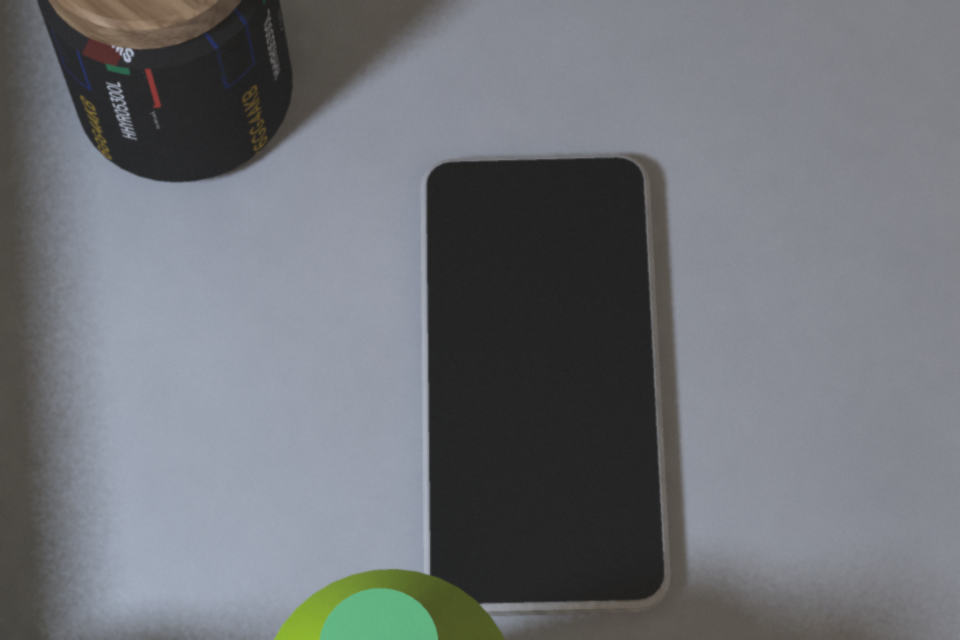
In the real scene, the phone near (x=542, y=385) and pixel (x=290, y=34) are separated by 16.2 cm, point to point.
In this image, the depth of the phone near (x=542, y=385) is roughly 77.5 cm.
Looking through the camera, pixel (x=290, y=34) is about 84.1 cm away.
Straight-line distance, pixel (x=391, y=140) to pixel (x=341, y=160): 1.9 cm.
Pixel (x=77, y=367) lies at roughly 79.0 cm from the camera.
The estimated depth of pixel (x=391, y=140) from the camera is 82.3 cm.
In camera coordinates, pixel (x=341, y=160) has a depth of 82.0 cm.
